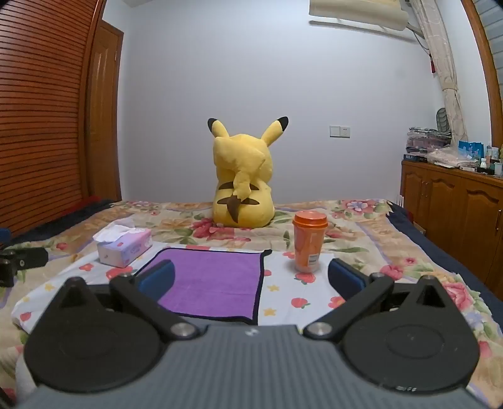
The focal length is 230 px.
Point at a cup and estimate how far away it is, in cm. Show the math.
Location: (310, 241)
Opposite edges: (294, 242), (323, 241)
Size in pixels = sqrt((323 - 294)^2 + (242 - 241)^2) = 29 px
True size: about 6.7 cm
Depth = focal length * true size / size in pixels = 230 * 6.7 / 29 = 53.1 cm
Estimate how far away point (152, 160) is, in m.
1.904
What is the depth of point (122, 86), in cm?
175.0
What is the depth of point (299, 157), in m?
1.787
